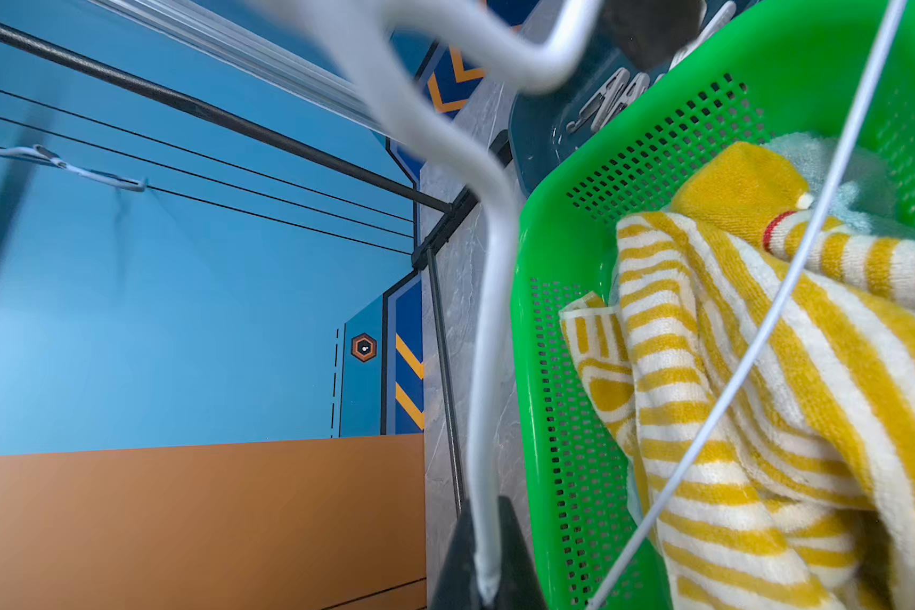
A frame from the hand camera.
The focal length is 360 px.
1. At what distance from the camera does the cloth near (x=835, y=520) appear?
14 centimetres
2. How far sideways must you move the gripper to be aligned with the cloth near (x=835, y=520)?
14 centimetres right
3. In the image, to point at the cloth near (x=835, y=520), up or down for the end effector?
down
